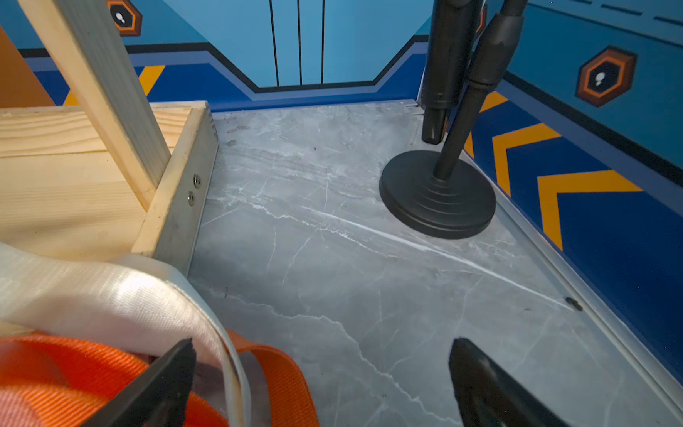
* **which farther the spot at column 296, row 141 or the spot at column 555, row 285:** The spot at column 296, row 141
* **distance camera to the spot at column 535, row 2:** 30 cm
* **estimated depth of the spot at column 318, row 264:** 22 cm
* **true distance the spot at column 535, row 41 to the spot at column 555, row 285:** 25 cm
* **measured distance the spot at column 296, row 141 to the spot at column 352, row 137:** 8 cm
* **distance between the spot at column 39, row 104 and the spot at column 318, row 264:** 47 cm
